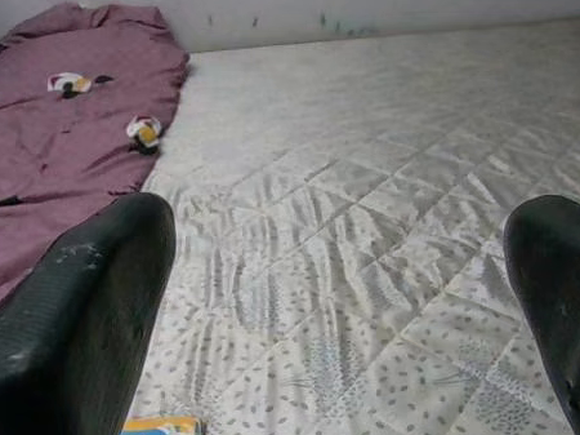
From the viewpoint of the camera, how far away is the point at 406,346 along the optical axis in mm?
556

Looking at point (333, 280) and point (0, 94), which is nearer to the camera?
point (333, 280)

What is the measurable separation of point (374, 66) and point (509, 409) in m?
0.920

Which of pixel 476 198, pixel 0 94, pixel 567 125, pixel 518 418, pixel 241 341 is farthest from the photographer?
pixel 0 94

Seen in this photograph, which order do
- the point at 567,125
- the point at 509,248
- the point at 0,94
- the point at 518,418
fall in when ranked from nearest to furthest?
the point at 509,248 → the point at 518,418 → the point at 567,125 → the point at 0,94

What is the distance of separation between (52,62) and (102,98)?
8.51 inches

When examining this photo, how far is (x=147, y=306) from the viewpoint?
0.304 feet

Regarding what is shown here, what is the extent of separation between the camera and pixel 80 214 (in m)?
0.754

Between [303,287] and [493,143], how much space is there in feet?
1.516

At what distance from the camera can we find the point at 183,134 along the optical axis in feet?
3.302

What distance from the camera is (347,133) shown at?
959mm

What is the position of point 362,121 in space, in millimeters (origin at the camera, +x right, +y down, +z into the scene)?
(138, -182, 995)

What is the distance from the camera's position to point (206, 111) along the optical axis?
1.090m

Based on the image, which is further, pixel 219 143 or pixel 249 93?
pixel 249 93

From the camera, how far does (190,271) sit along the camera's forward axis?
26.82 inches

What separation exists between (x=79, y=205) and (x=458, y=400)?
22.64 inches

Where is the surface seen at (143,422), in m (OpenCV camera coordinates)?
(-0.135, 0.190, 0.501)

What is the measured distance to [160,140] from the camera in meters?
0.997

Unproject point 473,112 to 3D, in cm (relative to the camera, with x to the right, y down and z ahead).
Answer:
(35.1, -20.0, 99.2)

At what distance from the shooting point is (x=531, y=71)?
1.145 metres

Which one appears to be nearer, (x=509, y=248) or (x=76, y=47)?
(x=509, y=248)

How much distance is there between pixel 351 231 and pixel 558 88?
0.648 metres

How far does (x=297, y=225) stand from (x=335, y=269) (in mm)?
107
